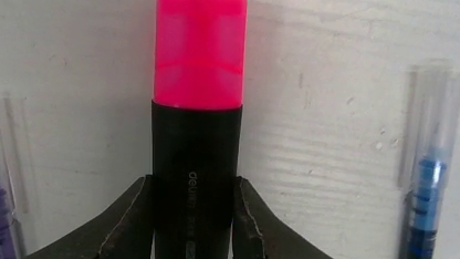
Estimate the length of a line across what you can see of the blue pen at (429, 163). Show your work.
Actual size ≈ 1.6 cm
Edge pixels: (405, 160), (449, 167)
Size in pixels = √((449 - 405)² + (167 - 160)²) = 45 px
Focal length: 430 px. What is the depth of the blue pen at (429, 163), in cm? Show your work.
Distance = focal length · actual size / size in pixels = 430 · 1.6 / 45 = 15.3 cm
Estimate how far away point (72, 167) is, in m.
0.15
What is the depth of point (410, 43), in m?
0.14
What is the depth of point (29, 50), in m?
0.14
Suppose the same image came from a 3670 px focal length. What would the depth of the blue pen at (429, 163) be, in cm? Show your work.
Distance = focal length · actual size / size in pixels = 3670 · 1.6 / 45 = 130.5 cm
